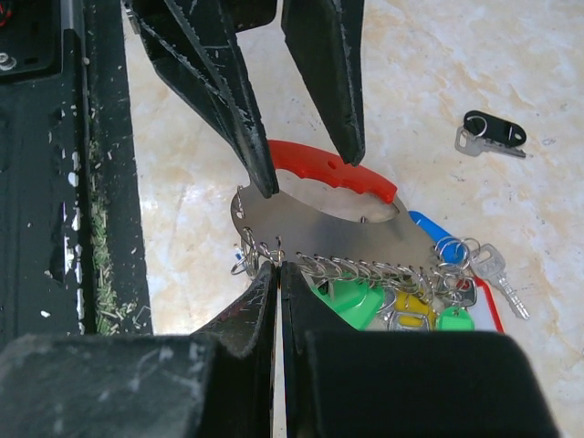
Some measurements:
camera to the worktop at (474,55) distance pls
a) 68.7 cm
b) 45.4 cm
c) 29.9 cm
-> c
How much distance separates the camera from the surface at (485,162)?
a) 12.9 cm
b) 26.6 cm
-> b
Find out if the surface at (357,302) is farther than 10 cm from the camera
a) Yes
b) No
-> a
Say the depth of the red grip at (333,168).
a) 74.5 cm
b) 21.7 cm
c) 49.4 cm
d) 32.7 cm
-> b
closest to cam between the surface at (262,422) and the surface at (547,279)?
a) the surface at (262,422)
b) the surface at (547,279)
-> a
